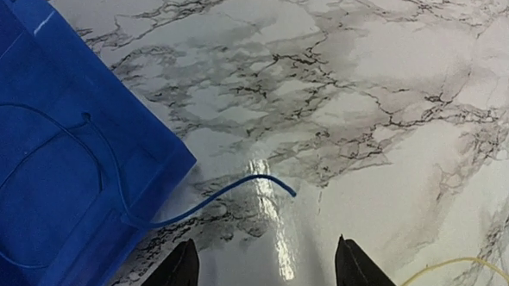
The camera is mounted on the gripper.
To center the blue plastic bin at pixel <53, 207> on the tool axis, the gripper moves 13.6 cm left and 3.3 cm down.
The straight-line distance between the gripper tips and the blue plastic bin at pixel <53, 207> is 14.6 cm.
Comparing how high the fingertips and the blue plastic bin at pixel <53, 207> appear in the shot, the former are lower.
